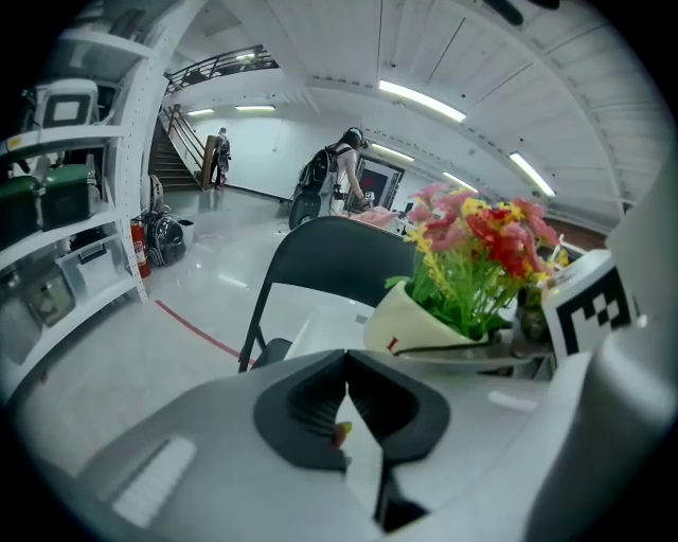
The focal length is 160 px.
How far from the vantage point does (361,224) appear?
362 mm

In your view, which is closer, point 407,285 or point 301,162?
point 407,285

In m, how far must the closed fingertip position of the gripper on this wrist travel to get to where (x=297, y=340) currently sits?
0.15

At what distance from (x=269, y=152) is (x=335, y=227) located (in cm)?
455.4

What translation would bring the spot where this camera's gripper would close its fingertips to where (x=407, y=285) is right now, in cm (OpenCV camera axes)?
(5.5, -4.0, 4.3)

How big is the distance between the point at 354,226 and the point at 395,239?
0.10 metres

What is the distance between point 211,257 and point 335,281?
5.186ft

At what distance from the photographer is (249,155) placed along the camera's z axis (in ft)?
10.88

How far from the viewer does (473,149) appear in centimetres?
231.8

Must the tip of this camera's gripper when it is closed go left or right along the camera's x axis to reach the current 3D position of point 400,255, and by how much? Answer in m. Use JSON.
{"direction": "right", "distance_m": 0.124}

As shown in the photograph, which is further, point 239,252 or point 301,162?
point 301,162

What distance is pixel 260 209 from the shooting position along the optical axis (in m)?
3.00

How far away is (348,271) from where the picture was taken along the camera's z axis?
35.8 centimetres

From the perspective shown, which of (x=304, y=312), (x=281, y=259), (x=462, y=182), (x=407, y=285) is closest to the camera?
(x=407, y=285)

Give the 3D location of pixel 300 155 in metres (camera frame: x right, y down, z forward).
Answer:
(-1.063, -2.841, 3.309)

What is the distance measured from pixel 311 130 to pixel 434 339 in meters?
4.59

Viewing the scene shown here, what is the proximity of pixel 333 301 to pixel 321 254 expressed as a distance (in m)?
1.12

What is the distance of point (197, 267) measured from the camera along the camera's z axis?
111.3 centimetres

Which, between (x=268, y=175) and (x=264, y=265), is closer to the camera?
(x=264, y=265)

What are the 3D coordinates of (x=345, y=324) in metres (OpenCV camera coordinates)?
(0.004, 0.111, 0.324)

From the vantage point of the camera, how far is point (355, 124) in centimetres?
294.5

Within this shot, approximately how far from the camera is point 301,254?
35.0cm

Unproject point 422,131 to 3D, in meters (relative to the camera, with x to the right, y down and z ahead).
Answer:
(1.713, -3.082, 2.630)

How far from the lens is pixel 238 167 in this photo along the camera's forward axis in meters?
3.46

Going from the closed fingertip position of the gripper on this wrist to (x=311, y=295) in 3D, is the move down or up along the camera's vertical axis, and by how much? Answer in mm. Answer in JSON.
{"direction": "down", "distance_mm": 165}

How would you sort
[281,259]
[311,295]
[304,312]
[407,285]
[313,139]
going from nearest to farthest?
[407,285] < [281,259] < [304,312] < [311,295] < [313,139]

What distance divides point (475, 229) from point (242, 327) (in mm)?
1116
